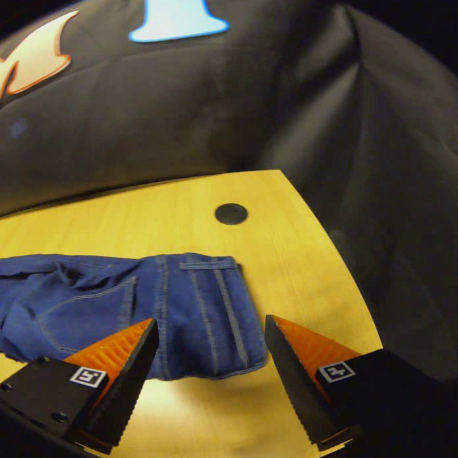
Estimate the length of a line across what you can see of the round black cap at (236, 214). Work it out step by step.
Physical span ≈ 5.3 cm
Edges: (215, 214), (248, 214)
Apparent span = 248 − 215 = 33 px
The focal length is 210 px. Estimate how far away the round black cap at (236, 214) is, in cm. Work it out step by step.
Distance = focal length × physical span / apparent span = 210 × 5.3 / 33 = 33.7 cm
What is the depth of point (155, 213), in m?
0.359
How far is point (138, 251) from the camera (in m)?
0.299
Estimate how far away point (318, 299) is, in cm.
21.5
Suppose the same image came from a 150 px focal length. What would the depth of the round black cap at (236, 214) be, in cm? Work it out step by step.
Distance = focal length × physical span / apparent span = 150 × 5.3 / 33 = 24.1 cm
